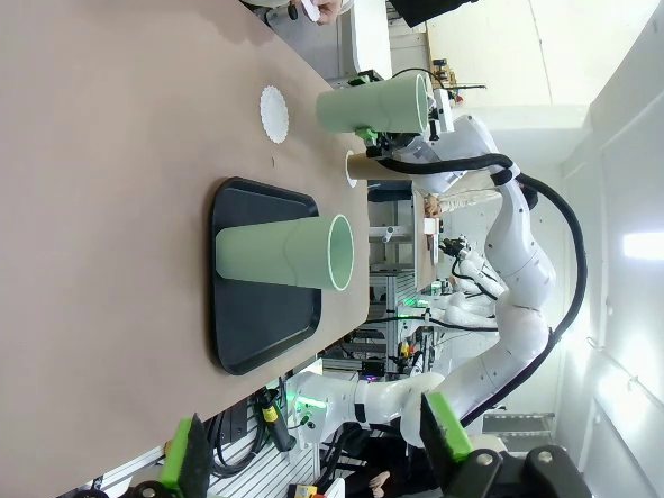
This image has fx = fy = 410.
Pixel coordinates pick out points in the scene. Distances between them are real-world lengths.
How far is the spot at pixel (146, 427) from the spot at pixel (625, 358)? No need to be exact.
approx 335 centimetres

Depth-wise, the spot at pixel (264, 412) or the spot at pixel (625, 358): which comes first?
That's the spot at pixel (264, 412).

Tell me the distance from the viewpoint to the spot at pixel (233, 313). No need to be exact.
Estimated at 53 centimetres.

distance camera the spot at pixel (615, 165)
No need to be exact.
About 270 centimetres.

quick check: the spot at pixel (146, 427) or the spot at pixel (235, 235) closer to cam?
Should be the spot at pixel (146, 427).

